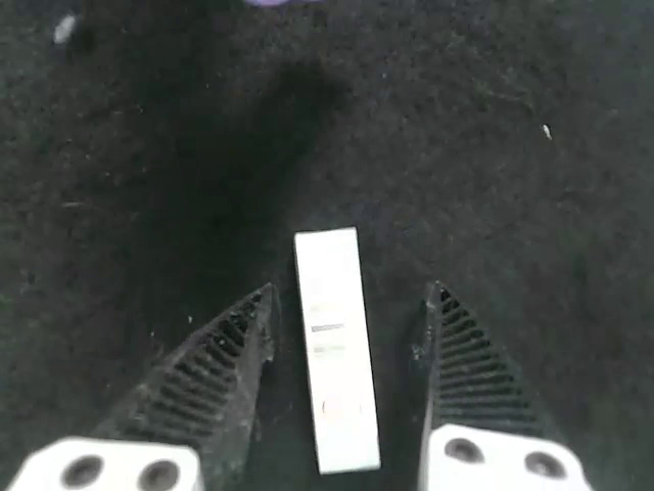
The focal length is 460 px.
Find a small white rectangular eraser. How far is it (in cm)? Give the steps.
Position in the image: (333, 348)
Endpoints: (324, 231), (350, 471)
Size in pixels = sqrt((350 - 324)**2 + (471 - 231)**2) = 241 px
Actual size ~ 6.3 cm
Distance = focal length * actual size / size in pixels = 460 * 6.3 / 241 = 12.0 cm
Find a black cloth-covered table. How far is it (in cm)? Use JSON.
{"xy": [511, 123], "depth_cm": 14.9}
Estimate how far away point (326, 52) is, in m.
0.148
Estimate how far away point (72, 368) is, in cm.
13.6
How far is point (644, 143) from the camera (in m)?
0.151
